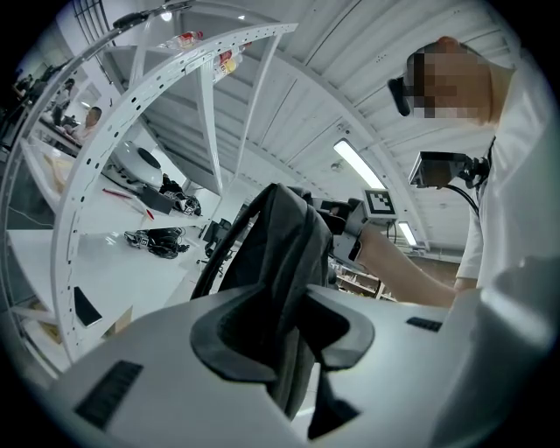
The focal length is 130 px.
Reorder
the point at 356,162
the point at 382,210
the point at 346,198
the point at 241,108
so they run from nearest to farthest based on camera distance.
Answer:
the point at 382,210 < the point at 241,108 < the point at 356,162 < the point at 346,198

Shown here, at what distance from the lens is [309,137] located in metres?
1.950

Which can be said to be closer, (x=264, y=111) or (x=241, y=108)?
(x=241, y=108)

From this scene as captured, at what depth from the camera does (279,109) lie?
64.39 inches

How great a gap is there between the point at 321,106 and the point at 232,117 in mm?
1234

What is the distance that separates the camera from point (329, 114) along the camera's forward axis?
1386mm

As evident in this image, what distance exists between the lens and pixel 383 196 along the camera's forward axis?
0.211 m

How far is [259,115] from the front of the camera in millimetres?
1864

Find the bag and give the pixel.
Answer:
[280, 255]

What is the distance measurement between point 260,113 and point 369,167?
1.911 meters

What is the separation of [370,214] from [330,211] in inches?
2.87

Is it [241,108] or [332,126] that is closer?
[241,108]

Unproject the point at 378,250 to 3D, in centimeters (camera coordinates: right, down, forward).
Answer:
(17.5, 5.0, 20.1)

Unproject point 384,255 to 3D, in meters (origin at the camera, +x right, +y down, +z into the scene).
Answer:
(0.187, 0.060, 0.196)

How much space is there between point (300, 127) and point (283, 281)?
7.690ft

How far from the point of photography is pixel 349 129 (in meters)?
1.450

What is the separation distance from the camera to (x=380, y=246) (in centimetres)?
20.0

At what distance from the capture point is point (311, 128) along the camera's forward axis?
174.4 centimetres
